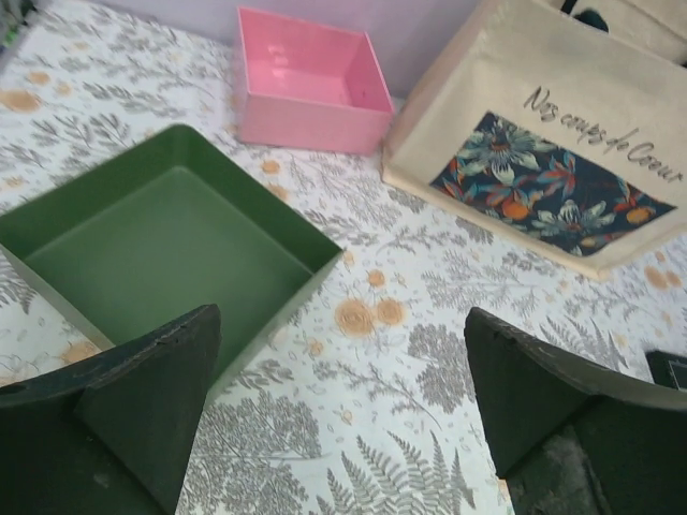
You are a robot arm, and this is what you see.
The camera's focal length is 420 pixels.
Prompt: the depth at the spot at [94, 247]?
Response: 36.1 cm.

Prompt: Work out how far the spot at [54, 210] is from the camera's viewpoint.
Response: 33.5 cm.

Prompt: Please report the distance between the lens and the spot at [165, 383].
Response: 10.5 cm.

